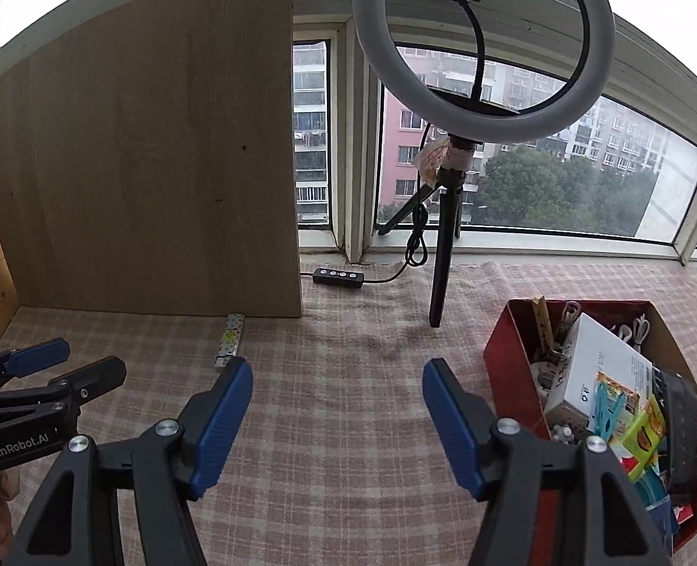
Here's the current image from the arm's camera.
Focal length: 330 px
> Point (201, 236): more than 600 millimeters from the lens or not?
No.
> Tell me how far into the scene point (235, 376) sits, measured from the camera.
103 millimeters.
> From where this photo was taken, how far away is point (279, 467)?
259 millimeters.
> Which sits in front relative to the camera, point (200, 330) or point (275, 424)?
Point (275, 424).
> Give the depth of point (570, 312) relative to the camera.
276 millimeters.
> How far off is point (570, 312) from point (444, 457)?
190 millimeters.
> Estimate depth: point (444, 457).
267 millimeters.
